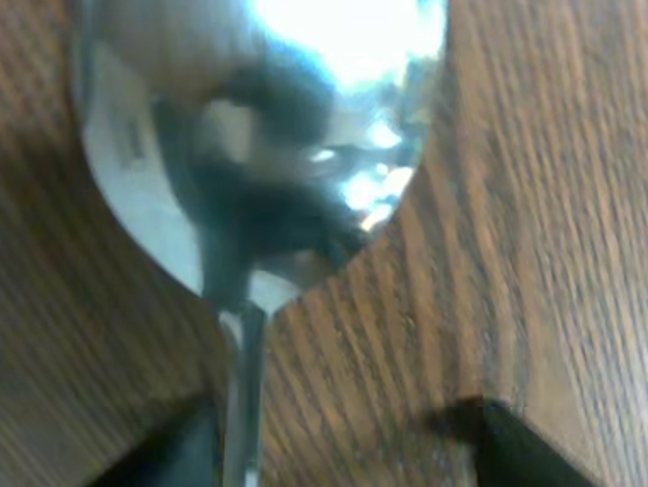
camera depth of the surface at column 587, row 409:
9.6 cm.
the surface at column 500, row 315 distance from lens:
8.8 cm.
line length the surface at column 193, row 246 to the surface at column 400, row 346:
3.8 cm.
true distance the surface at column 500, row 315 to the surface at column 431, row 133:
3.3 cm.
